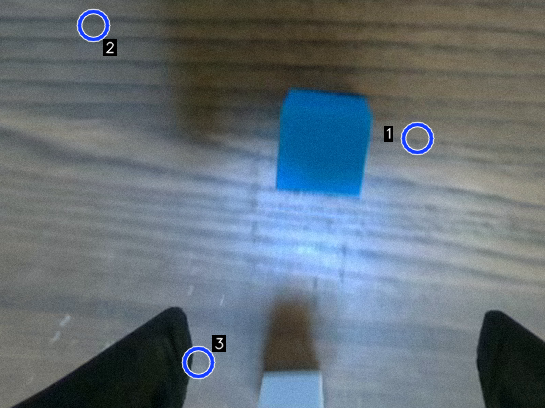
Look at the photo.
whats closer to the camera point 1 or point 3 point 3
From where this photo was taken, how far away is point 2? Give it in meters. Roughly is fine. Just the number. 0.15
